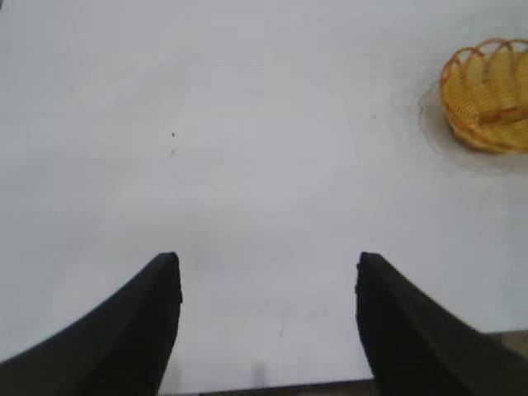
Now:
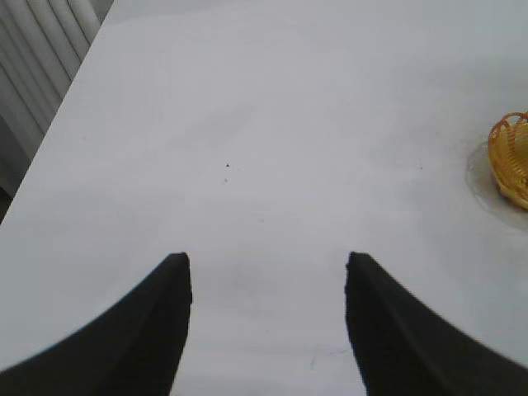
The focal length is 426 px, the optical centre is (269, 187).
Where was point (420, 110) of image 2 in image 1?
[369, 53]
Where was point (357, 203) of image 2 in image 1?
[313, 160]
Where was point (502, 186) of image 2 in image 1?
[455, 129]
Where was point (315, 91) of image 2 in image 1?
[259, 42]
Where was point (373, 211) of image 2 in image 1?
[330, 167]
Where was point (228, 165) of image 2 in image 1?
[173, 134]
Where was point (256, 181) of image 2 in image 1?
[206, 148]
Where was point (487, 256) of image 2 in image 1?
[444, 200]
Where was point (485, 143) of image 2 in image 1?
[436, 82]
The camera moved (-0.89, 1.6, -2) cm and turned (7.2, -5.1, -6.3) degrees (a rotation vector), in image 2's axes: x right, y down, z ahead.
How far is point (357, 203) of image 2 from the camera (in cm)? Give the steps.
In image 1: (313, 160)
Lens distortion: small
Corrected for the turn = (313, 160) rotated by (-7.2, 5.1, 6.3) degrees = (352, 221)
Disparity in y = 221 − 203 = 18 px
Pixels from centre = 221 − 187 = 34 px
Depth = (focal length × move down − pixels from centre × move ahead) ÷ disparity = (426 × 1.6 − 34 × (-2)) ÷ 18 = (681.6 − (-68)) ÷ 18 = 749.6 ÷ 18 = 41.6 cm
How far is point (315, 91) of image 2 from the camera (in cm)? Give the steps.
In image 1: (259, 42)
Lens distortion: small
Corrected for the turn = (259, 42) rotated by (-7.2, 5.1, 6.3) degrees = (309, 101)
Disparity in y = 101 − 91 = 10 px
Pixels from centre = 101 − 187 = -86 px
Depth = (focal length × move down − pixels from centre × move ahead) ÷ disparity = (426 × 1.6 − (-86) × (-2)) ÷ 10 = (681.6 − 172) ÷ 10 = 509.6 ÷ 10 = 51.0 cm
